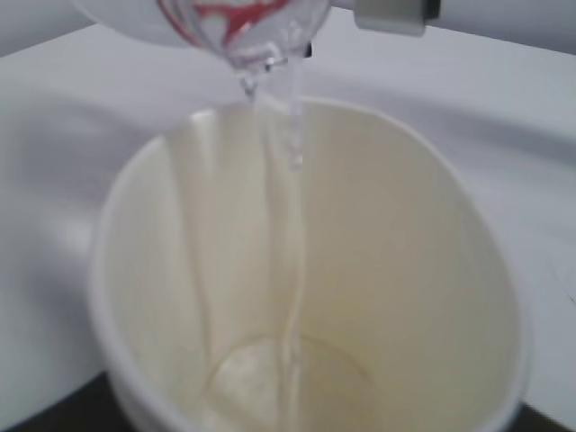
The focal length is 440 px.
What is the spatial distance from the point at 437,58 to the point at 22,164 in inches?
16.58

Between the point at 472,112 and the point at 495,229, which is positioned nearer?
the point at 495,229

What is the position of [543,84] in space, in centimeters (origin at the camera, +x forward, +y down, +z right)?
(46.1, -12.1, 26.3)

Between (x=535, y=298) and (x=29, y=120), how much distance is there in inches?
13.26

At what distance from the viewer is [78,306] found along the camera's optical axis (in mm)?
195

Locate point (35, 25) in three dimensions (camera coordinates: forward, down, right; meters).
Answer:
(0.428, -0.168, -0.242)

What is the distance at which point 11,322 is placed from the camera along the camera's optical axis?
0.186 metres

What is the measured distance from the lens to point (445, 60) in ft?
1.619

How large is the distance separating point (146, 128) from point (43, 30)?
21.3 cm

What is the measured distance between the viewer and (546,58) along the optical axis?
1.736ft

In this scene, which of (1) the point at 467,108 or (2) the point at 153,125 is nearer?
(2) the point at 153,125

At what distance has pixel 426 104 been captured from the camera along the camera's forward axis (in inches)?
15.55

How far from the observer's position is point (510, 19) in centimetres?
57.3

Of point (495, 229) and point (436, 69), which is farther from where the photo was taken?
point (436, 69)

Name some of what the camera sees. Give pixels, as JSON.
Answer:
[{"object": "cup", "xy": [378, 270]}]

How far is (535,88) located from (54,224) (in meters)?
0.445

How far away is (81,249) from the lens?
0.222m

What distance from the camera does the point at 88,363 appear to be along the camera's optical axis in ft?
0.572
